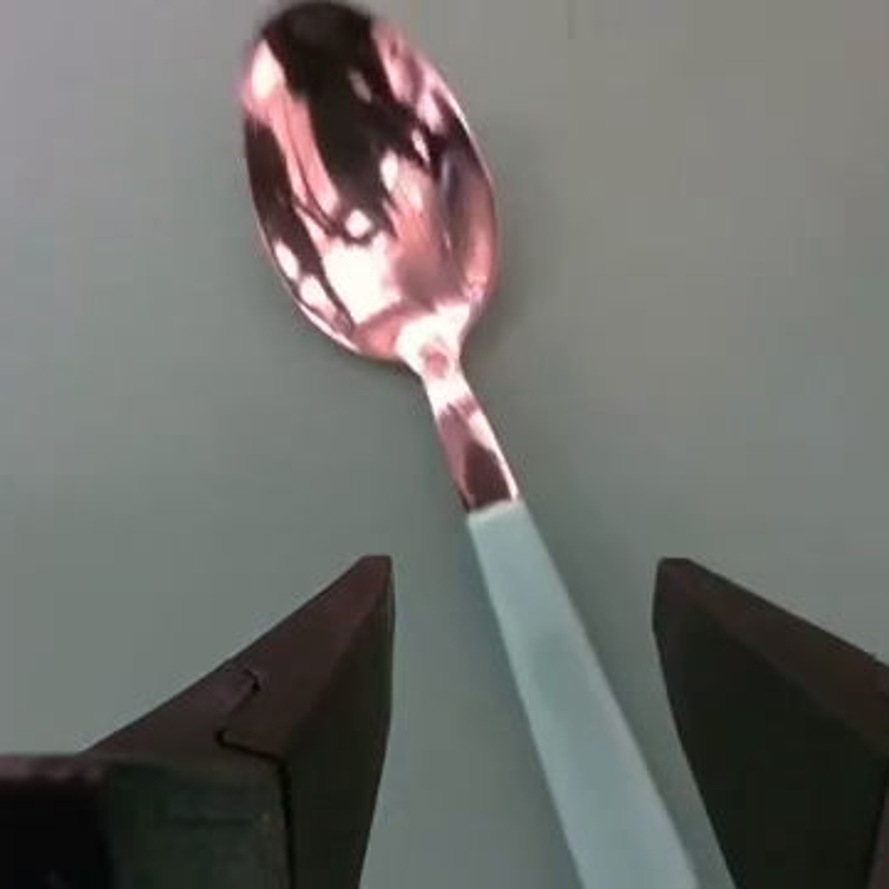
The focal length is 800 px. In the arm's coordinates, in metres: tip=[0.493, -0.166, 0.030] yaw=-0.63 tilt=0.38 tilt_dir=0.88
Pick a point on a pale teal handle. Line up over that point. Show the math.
Pale teal handle: pixel (638, 828)
Going straight down, the gripper lands at: (516, 574)
Error right in the image: about 0.019 m
Error up in the image: about -0.042 m
Image right, in the arm's axes = (cos(yaw), sin(yaw)) = (cos(-0.63), sin(-0.63)) = (0.808, -0.589)
Image up, in the arm's axes = (-sin(yaw), cos(yaw)) = (0.589, 0.808)
Move = error right * image right + error up * image up = 0.019 * (0.808, -0.589) + (-0.042) * (0.589, 0.808) = (-0.009, -0.045) m
New position = tip + move = (0.493, -0.166) + (-0.009, -0.045) = (0.484, -0.211) m
Distance to move = sqrt((-0.009)^2 + (-0.045)^2) = 0.046 m
Lined up before moving (within 0.02 m)? 0.046 >= 0.02, so no
